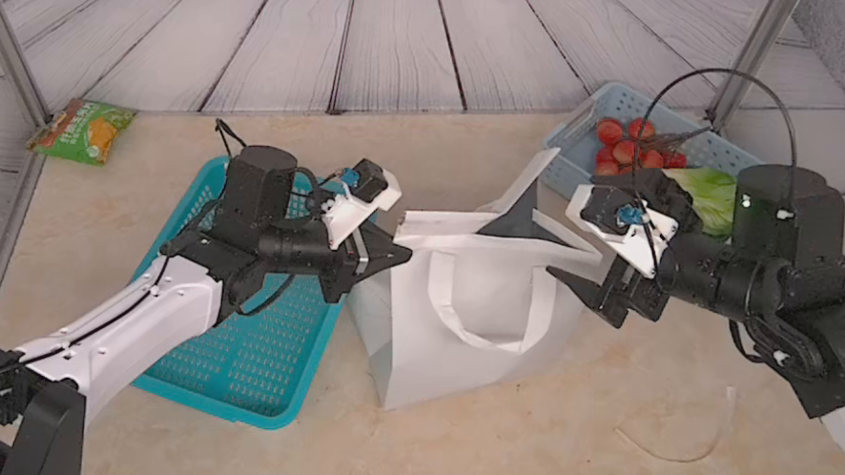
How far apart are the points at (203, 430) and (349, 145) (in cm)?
51.8
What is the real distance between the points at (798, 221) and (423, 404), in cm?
53.4
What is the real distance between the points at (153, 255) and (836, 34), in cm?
97.3
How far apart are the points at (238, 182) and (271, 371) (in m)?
0.366
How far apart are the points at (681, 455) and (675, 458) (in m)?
0.010
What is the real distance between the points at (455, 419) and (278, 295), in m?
0.300
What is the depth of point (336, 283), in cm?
72.0
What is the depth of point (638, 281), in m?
0.599
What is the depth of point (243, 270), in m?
0.649
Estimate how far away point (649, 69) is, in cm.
120.8
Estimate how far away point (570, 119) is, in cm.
112.0
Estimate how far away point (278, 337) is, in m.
0.974
